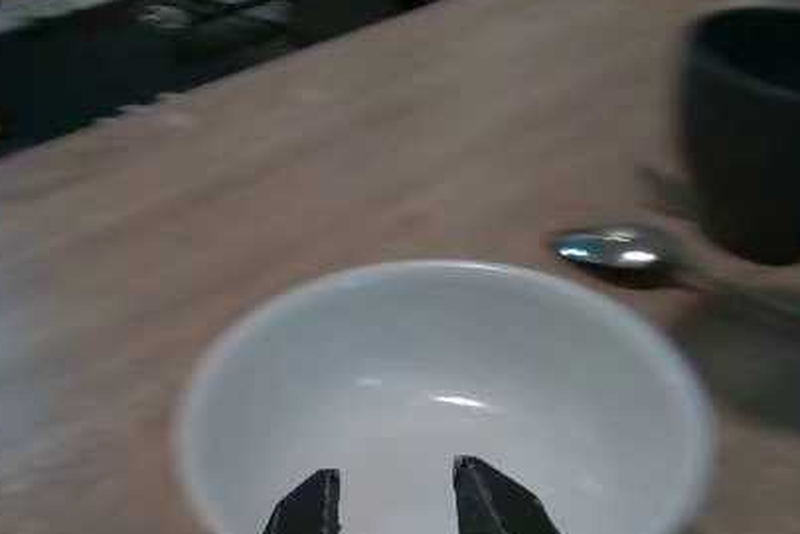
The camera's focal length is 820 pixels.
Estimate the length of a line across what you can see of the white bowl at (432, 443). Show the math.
Actual size ≈ 15.1 cm
Edge pixels: (199, 512), (686, 368)
Size in pixels = √((686 - 199)² + (512 - 368)²) = 508 px
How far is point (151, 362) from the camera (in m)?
0.35
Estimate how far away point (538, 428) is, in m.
0.28
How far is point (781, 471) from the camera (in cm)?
27.2
